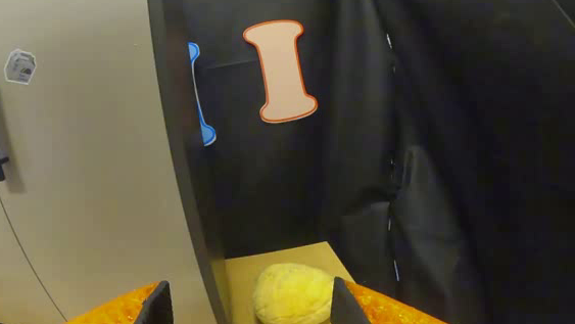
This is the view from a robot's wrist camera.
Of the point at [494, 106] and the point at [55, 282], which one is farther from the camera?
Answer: The point at [494, 106] is more distant.
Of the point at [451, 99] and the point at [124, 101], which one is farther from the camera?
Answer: The point at [451, 99] is more distant.
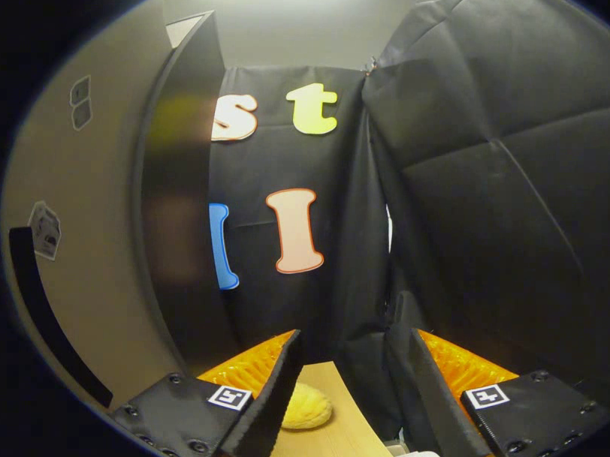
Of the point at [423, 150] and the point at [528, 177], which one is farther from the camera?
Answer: The point at [423, 150] is more distant.
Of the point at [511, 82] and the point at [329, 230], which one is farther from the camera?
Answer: The point at [329, 230] is more distant.
